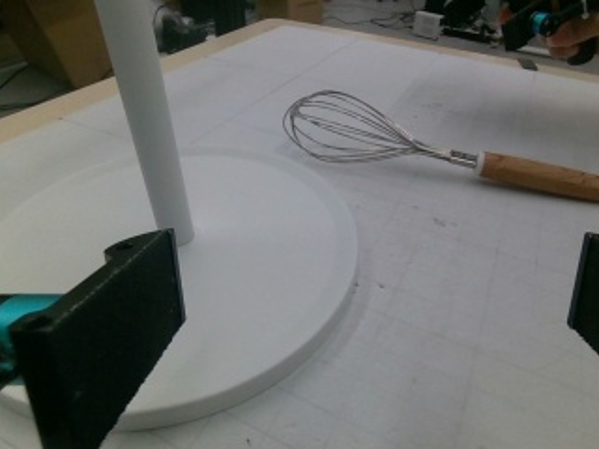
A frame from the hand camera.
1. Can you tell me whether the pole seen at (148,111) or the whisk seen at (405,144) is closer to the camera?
It looks like the pole is nearer.
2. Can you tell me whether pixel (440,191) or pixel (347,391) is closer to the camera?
It looks like pixel (347,391) is nearer.
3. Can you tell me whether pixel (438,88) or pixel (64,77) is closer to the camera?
It looks like pixel (438,88) is nearer.
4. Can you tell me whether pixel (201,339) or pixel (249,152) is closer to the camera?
It looks like pixel (201,339) is nearer.
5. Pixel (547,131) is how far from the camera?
Looks like 37.8 centimeters.
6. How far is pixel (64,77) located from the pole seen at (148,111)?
~213.1 centimeters
